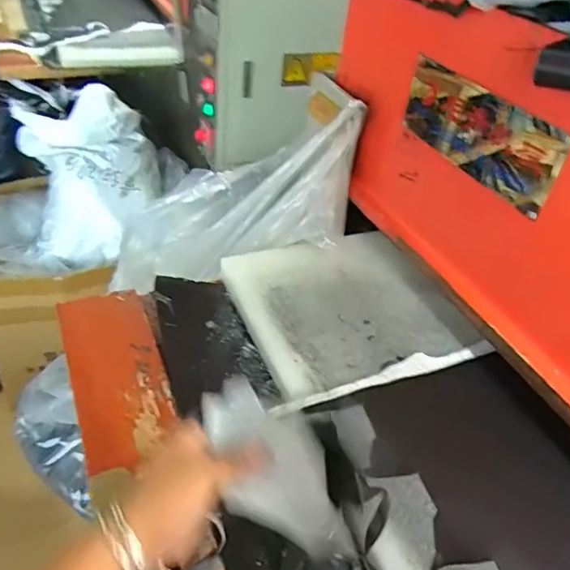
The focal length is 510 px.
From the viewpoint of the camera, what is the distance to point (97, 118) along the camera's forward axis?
1433 millimetres

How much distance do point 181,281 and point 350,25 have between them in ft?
1.639

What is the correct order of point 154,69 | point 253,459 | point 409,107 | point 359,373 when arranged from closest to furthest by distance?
1. point 253,459
2. point 359,373
3. point 409,107
4. point 154,69

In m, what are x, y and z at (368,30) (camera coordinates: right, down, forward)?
(0.129, -0.392, 0.784)

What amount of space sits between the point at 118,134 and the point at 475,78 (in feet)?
3.674

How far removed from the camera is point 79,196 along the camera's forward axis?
149.2cm

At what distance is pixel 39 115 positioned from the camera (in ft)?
4.938

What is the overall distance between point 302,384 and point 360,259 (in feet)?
0.871

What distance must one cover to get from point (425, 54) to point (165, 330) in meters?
0.513

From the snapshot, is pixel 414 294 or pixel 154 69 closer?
pixel 414 294

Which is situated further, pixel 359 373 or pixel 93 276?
pixel 93 276

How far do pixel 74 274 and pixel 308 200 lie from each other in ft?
2.969

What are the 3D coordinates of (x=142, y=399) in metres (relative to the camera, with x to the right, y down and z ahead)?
(-0.172, 0.138, 0.612)

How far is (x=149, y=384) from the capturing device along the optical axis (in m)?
0.630

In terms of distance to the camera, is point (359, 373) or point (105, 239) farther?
point (105, 239)

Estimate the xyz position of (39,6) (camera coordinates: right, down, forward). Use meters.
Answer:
(-0.830, -0.940, 1.745)

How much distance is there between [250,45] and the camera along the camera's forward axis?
1168 millimetres

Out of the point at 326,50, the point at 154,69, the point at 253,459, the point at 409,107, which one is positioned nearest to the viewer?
the point at 253,459

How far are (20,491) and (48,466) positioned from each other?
0.683 m

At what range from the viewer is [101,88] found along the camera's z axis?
1394mm

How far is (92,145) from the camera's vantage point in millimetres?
1464

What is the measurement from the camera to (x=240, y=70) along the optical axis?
47.29 inches

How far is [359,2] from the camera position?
78.3 centimetres
